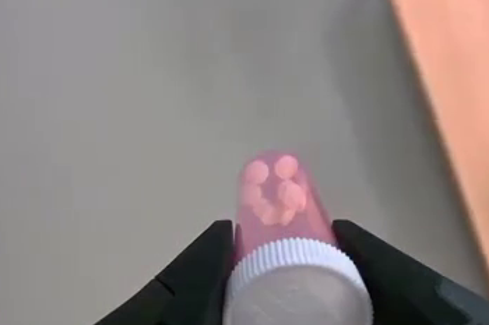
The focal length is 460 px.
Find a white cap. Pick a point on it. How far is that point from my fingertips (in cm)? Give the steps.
Where the fingertips would meet: at (292, 245), depth ≈ 10.9 cm
White cap: at (298, 318), depth ≈ 7.7 cm
Ahead = object depth - fingertip depth = 7.7 - 10.9 = -3.2 cm
Right of the fingertips ≈ -0.2 cm
Down from the fingertips ≈ 0.7 cm
Distance = √(ahead² + right² + down²) = √((-3.2)² + (-0.2)² + 0.7²) = 3.3 cm
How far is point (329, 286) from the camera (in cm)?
7.6
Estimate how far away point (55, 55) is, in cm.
41.3
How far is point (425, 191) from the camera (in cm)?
37.9
